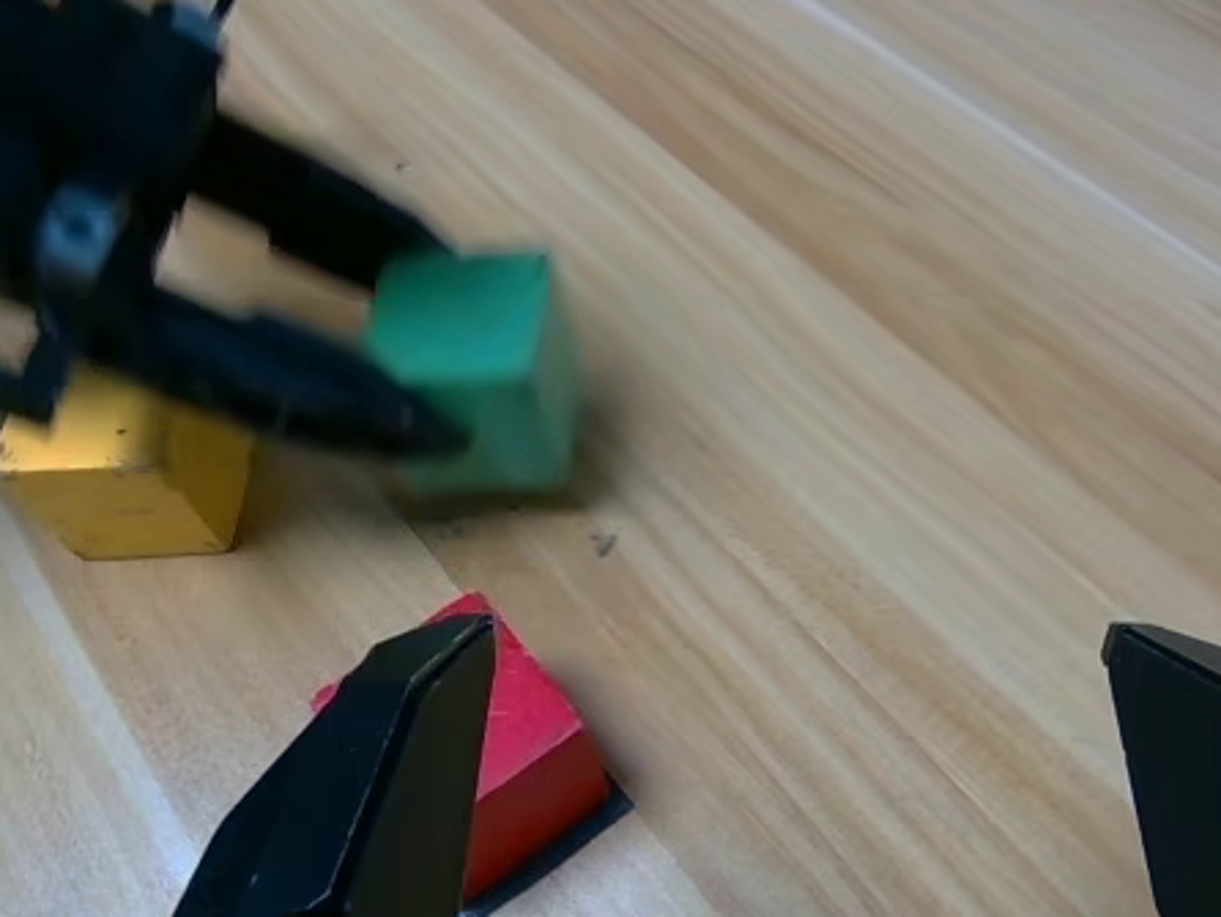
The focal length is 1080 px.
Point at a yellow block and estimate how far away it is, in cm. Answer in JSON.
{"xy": [132, 474], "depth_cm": 24.3}
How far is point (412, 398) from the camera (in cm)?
23.5
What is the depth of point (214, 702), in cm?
25.2
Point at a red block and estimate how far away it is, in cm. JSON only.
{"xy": [546, 781], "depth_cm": 21.2}
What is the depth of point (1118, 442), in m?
0.276
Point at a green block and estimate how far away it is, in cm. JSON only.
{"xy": [472, 332], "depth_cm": 24.1}
